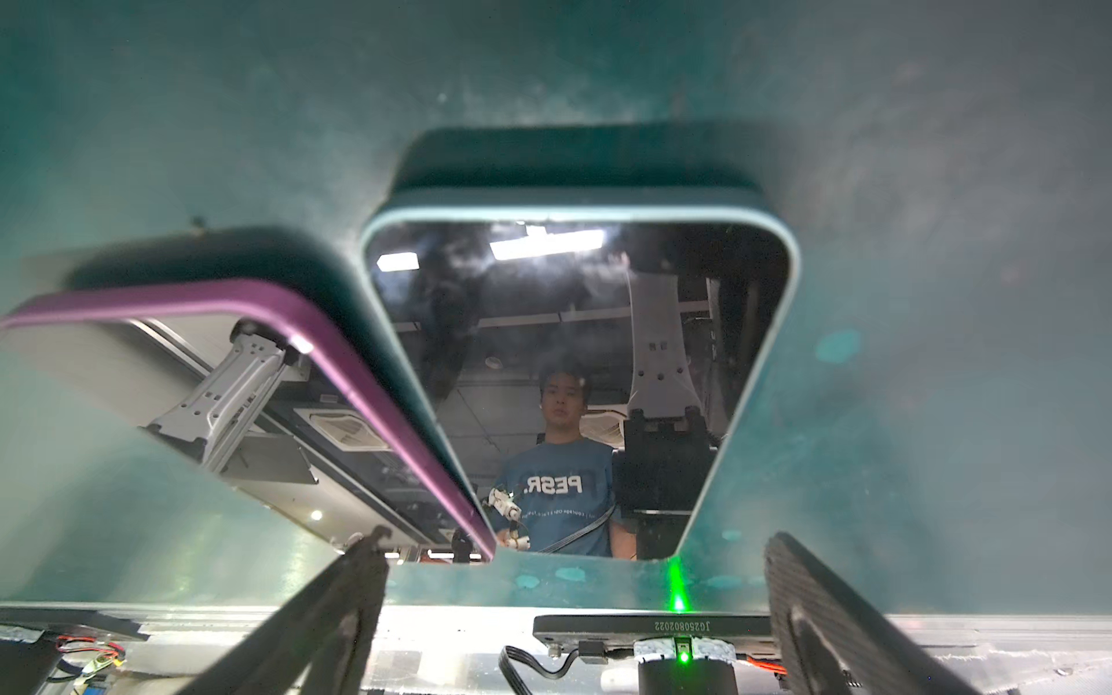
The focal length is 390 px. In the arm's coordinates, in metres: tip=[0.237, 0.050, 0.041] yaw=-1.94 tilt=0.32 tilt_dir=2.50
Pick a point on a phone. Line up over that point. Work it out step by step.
Phone: pixel (578, 336)
Where the gripper would land: (578, 463)
Gap right in the picture ≈ -0.001 m
Gap up in the picture ≈ 0.051 m
Picture right, in the arm's axes = (cos(yaw), sin(yaw)) = (cos(-1.94), sin(-1.94)) = (-0.361, -0.933)
Picture up, in the arm's axes = (-sin(yaw), cos(yaw)) = (0.933, -0.361)
Move = gap right * picture right + gap up * picture up = -0.001 * (-0.361, -0.933) + 0.051 * (0.933, -0.361) = (0.048, -0.017) m
Goal = tip + move = (0.237, 0.050) + (0.048, -0.017) = (0.285, 0.033) m
Length of the move = sqrt(0.048^2 + (-0.017)^2) = 0.051 m
Lined up before moving (within 0.02 m)? 0.051 >= 0.02, so no
